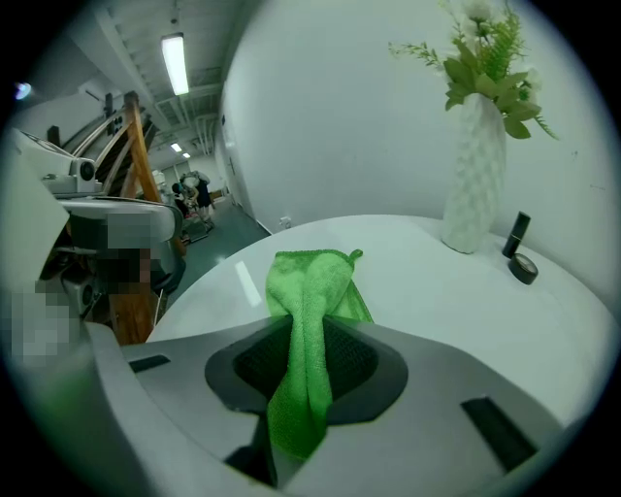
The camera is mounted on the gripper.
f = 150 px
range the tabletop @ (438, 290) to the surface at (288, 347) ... 0.151 meters
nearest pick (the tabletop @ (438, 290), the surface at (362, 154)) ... the tabletop @ (438, 290)
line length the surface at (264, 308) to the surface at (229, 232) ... 2.391 meters
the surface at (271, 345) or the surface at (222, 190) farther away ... the surface at (222, 190)
